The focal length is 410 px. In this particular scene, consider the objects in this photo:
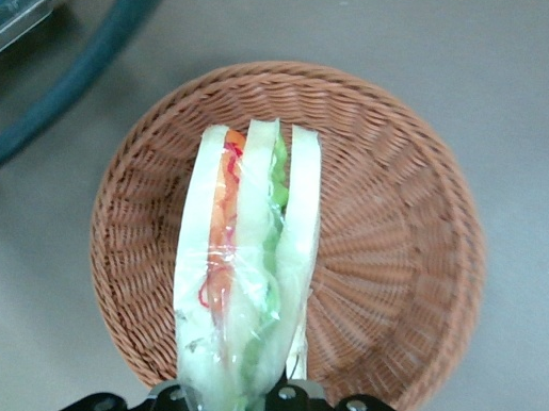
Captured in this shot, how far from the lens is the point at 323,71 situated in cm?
28.2

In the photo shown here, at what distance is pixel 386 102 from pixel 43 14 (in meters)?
0.243

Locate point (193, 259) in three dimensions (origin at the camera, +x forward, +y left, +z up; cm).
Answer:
(13.4, 2.6, -1.8)

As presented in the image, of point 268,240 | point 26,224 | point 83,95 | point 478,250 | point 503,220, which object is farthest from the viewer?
point 26,224

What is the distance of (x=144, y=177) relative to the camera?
1.091 feet

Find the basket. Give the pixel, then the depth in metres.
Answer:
[382, 244], 0.322 metres

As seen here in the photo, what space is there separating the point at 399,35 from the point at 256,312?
10.82 inches

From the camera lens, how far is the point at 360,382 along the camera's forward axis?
0.320 meters

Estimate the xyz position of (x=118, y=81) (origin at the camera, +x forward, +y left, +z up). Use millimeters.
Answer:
(371, 137, 109)

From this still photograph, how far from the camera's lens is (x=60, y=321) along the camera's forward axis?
406 mm

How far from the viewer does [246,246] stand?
0.448 feet

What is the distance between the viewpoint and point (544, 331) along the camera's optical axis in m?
0.320

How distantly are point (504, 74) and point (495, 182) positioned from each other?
8.1 centimetres

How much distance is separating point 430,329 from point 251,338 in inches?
8.46

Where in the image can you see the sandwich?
(243, 276)

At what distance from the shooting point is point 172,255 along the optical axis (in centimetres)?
35.8

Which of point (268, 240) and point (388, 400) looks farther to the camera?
point (388, 400)

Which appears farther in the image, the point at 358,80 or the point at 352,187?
the point at 352,187

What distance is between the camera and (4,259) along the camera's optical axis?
0.411 metres
